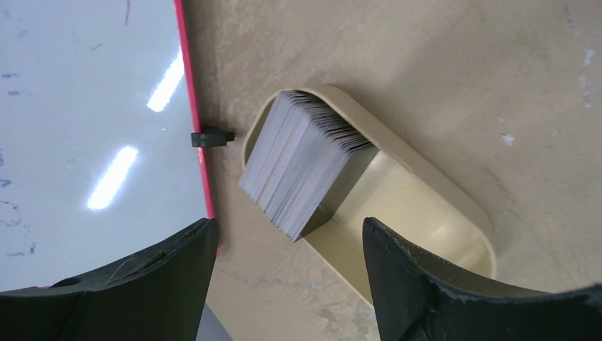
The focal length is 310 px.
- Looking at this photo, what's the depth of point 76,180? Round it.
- 28 cm
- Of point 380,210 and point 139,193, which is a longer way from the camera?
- point 139,193
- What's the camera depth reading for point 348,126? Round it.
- 20 cm
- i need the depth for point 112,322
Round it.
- 7 cm
